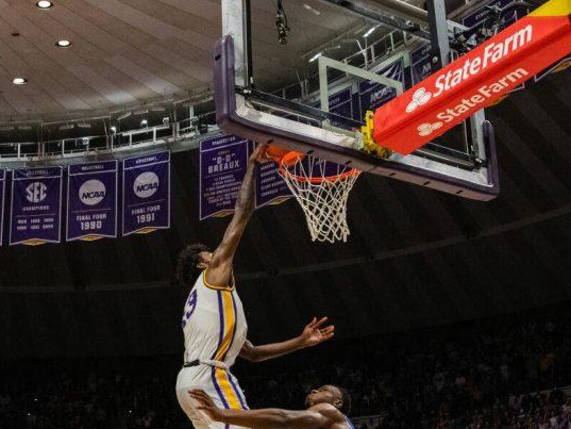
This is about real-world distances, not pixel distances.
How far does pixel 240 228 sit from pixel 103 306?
26.7 metres

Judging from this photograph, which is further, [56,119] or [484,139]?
[56,119]

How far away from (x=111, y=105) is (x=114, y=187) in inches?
116

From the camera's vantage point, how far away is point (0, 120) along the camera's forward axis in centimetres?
2498

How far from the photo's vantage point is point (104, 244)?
29.9 m

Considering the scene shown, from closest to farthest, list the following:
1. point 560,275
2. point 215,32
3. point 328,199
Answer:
point 328,199, point 215,32, point 560,275

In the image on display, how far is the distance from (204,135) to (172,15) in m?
3.60

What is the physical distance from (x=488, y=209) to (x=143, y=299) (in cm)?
1207

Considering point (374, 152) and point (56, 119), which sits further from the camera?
point (56, 119)

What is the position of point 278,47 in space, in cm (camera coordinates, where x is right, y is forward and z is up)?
(-17, 2014, 343)

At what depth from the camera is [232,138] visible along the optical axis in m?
21.0

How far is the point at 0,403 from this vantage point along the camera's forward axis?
3327 cm

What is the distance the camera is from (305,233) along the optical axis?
28.1 m

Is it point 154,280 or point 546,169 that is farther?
point 154,280

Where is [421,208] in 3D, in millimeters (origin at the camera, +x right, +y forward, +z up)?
(3673, 26273, 150)

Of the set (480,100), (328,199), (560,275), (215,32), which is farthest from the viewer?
(560,275)

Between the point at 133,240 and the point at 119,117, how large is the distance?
18.7ft

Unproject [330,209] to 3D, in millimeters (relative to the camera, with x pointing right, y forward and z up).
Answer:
(455, 9927, 49)

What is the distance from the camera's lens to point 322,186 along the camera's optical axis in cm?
989

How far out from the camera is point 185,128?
24815 millimetres

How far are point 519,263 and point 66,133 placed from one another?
1297 centimetres

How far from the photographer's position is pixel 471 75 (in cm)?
763

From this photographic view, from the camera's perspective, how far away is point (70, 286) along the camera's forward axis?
101ft
